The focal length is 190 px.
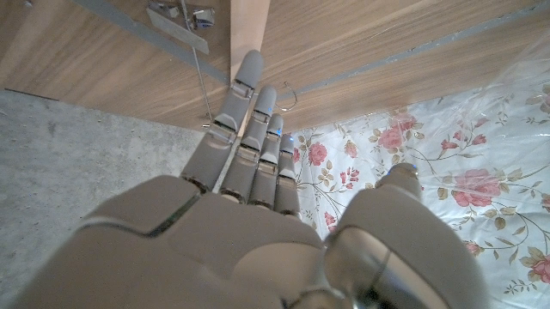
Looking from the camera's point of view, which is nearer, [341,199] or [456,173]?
[456,173]

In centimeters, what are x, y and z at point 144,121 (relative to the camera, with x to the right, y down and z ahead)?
(-26.5, -7.3, 37.9)

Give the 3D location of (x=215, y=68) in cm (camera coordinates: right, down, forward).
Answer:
(-8.0, -10.9, 24.2)

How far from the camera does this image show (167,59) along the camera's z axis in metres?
0.217

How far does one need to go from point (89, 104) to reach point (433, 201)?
2.340 ft

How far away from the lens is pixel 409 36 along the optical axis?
0.223 metres

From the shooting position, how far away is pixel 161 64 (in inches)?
8.82

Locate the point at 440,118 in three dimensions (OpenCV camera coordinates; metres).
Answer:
(0.395, -0.095, 0.466)

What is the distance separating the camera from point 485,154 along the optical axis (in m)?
0.427

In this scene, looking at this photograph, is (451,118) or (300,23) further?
(451,118)

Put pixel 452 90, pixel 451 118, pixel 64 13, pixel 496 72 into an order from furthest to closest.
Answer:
pixel 451 118, pixel 452 90, pixel 496 72, pixel 64 13

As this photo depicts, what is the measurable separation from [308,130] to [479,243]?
473 millimetres

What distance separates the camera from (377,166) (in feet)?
1.778

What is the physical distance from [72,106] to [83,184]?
0.110 meters

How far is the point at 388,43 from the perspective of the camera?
232mm

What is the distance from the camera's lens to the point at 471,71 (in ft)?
1.090

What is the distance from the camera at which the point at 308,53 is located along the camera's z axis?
23.3 cm

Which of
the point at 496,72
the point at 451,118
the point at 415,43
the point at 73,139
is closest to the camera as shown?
the point at 415,43

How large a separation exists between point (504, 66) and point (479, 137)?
159mm

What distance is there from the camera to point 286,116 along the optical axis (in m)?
0.452

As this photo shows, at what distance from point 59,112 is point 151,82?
152mm

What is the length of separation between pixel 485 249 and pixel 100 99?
0.782m

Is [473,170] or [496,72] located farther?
[473,170]
